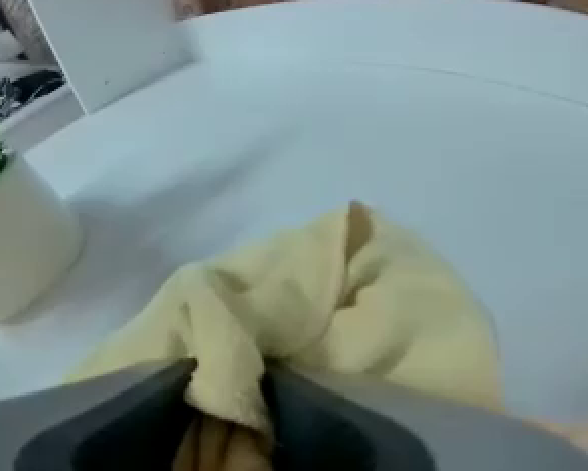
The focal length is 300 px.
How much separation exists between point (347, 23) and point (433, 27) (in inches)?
4.10

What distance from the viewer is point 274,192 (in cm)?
20.6

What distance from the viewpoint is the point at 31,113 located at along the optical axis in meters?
0.69

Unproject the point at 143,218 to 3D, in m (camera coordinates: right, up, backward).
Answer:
(-0.110, 0.012, -0.206)

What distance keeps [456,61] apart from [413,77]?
0.05 m

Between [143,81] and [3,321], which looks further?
[143,81]

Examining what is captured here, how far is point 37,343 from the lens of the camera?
0.14 meters

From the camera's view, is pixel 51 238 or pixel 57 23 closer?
pixel 51 238

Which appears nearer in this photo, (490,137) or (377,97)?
(490,137)

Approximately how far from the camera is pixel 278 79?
1.168ft

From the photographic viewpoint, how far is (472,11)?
25.0 centimetres

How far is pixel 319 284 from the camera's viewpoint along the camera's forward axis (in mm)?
128

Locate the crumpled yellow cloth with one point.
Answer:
(375, 304)

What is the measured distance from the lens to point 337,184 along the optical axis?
8.01 inches

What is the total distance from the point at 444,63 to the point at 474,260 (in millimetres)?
258

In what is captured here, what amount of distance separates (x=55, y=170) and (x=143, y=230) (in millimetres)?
225

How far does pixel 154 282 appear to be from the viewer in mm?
163

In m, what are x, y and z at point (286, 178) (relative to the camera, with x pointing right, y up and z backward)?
(-0.004, 0.041, -0.215)
